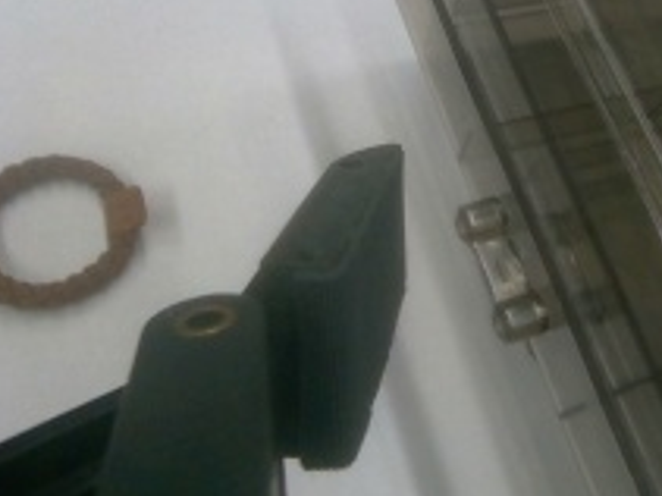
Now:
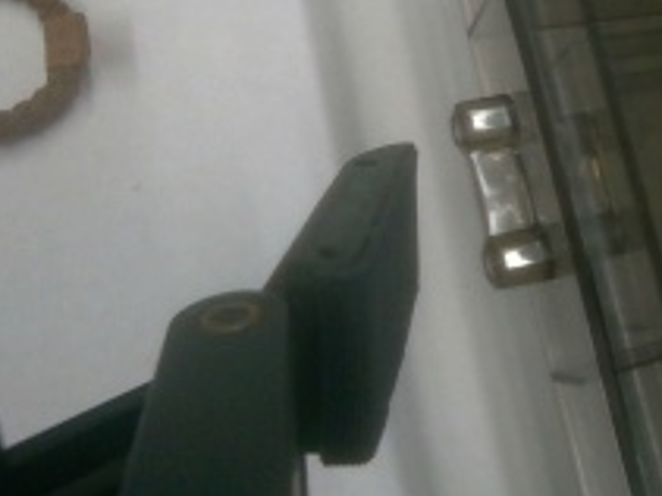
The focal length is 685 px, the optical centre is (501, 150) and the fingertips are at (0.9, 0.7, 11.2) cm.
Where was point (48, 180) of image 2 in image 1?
[112, 330]
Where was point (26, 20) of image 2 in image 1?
[89, 198]
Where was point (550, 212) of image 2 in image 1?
[541, 279]
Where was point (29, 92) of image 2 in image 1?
[95, 257]
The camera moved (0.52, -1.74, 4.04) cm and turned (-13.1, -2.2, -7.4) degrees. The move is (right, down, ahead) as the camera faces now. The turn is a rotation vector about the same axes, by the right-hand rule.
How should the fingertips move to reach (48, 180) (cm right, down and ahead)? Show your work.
Same point in image 1: (112, 330)
Lens distortion: small
Without the rotation = (112, 330) rotated by (13.1, 2.2, 7.4) degrees = (146, 121)
Parallax in x = 146 - 48 = 98 px
Pixels from centre = 146 - 501 = -355 px
Depth = (focal length · move right - pixels from centre · move ahead) / parallax = (685 · 0.52 - (-355) · 4.04) / 98 = (356.2 - (-1434.2)) / 98 = 1790.4 / 98 = 18.3 cm
Right of the camera = (x - centre x) · depth / focal length = (48 - 501) · 18.3 / 685 = -12.1 cm
Down from the camera = (y - centre y) · depth / focal length = (180 - 150) · 18.3 / 685 = 0.8 cm
From the fingertips = (right, down, depth) - fingertips = (-12.1, 0.8, 18.3) - (0.9, 0.7, 11.2) = (-13.0, 0.1, 7.1) cm
Between the fingers? no
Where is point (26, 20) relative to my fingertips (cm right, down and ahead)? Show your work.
Same point in image 1: (89, 198)
Lens distortion: small
Without the rotation = (89, 198) rotated by (13.1, 2.2, 7.4) degrees = (124, -11)
Parallax in x = 124 - 26 = 98 px
Pixels from centre = 124 - 501 = -377 px
Depth = (focal length · move right - pixels from centre · move ahead) / parallax = (685 · 0.52 - (-377) · 4.04) / 98 = (356.2 - (-1523.08)) / 98 = 1879.28 / 98 = 19.2 cm
Right of the camera ≈ -13.5 cm
Down from the camera ≈ -3.7 cm
From the fingertips = (right, down, depth) - fingertips = (-13.5, -3.7, 19.2) - (0.9, 0.7, 11.2) = (-14.4, -4.4, 8.0) cm
Between the fingers? no
